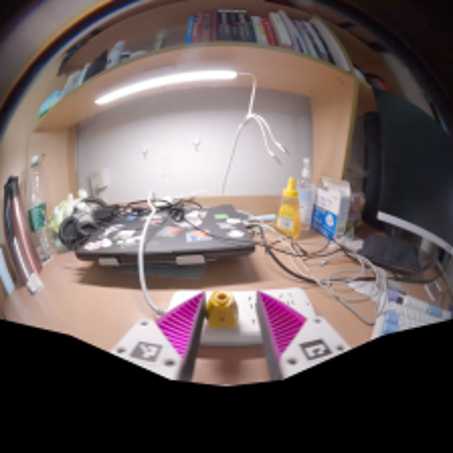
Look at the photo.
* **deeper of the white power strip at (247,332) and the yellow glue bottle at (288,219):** the yellow glue bottle
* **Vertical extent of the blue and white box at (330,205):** 14.5 cm
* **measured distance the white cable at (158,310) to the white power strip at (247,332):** 11.6 cm
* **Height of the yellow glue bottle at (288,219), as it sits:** 12.5 cm
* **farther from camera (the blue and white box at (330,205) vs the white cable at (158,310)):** the blue and white box
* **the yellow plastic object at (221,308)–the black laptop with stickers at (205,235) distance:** 18.6 cm
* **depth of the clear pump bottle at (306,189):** 44.4 cm
